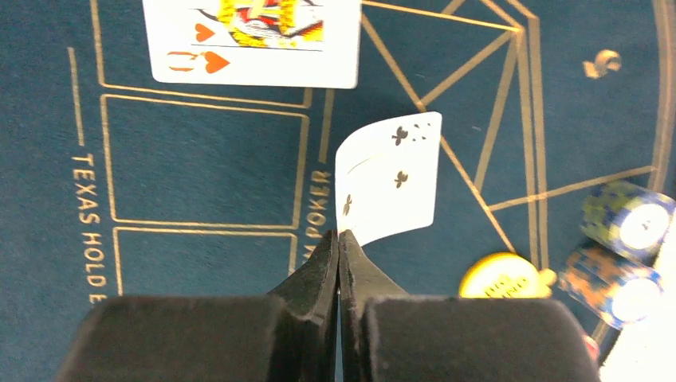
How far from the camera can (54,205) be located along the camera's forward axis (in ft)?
0.520

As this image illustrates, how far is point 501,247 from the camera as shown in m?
0.209

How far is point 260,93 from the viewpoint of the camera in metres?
0.157

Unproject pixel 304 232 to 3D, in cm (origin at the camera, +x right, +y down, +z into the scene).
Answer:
(-1.9, 2.0, 18.4)

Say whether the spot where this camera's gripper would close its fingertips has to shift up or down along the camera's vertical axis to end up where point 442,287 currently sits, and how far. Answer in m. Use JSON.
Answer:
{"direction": "down", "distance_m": 0.039}

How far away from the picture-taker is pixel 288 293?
0.262 ft

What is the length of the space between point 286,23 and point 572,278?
22.3cm

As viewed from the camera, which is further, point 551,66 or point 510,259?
point 510,259

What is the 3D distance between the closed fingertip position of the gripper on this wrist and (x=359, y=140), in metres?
0.046

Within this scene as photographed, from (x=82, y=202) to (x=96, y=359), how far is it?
0.164m

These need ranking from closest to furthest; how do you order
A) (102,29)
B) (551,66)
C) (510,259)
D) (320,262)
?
(320,262)
(102,29)
(551,66)
(510,259)

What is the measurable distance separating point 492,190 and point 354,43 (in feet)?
0.362

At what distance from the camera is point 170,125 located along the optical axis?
15.6 cm

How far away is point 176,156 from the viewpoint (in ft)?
0.526

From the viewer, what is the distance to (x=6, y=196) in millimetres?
154

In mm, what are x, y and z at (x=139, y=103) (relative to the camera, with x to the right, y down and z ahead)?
(-88, -40, 150)

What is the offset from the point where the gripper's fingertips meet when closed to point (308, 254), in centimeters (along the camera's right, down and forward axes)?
(-1.7, 1.4, 4.0)

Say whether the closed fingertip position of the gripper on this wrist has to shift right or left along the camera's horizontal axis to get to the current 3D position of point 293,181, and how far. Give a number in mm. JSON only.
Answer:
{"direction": "left", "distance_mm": 23}

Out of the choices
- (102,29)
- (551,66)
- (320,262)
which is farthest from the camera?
(551,66)

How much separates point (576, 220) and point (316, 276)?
19.4 cm

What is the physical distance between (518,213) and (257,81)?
163mm

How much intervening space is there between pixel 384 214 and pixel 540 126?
9.8 centimetres

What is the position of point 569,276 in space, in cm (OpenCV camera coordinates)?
(14.6, 5.2, 21.8)

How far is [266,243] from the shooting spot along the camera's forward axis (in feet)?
0.599

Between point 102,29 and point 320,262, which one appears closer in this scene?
point 320,262

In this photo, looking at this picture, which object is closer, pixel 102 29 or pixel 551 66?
pixel 102 29

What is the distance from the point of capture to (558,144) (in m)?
0.191
